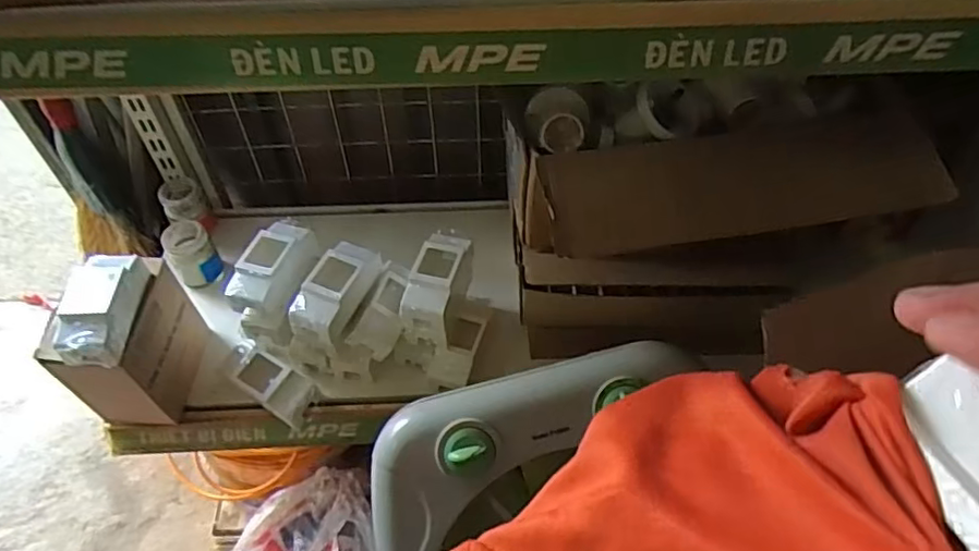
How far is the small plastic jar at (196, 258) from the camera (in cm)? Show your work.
Endpoints: (174, 222), (206, 286)
Real span ≈ 8.5 cm
Apparent span = √((206 - 174)² + (286 - 222)²) = 72 px
Focal length ≈ 650 px
Depth = focal length · real span / apparent span = 650 · 8.5 / 72 = 76.7 cm
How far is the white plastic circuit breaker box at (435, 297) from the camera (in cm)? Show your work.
Endpoints: (451, 233), (415, 343)
Real span ≈ 11.8 cm
Apparent span = √((451 - 415)² + (343 - 233)²) = 116 px
Depth = focal length · real span / apparent span = 650 · 11.8 / 116 = 66.1 cm
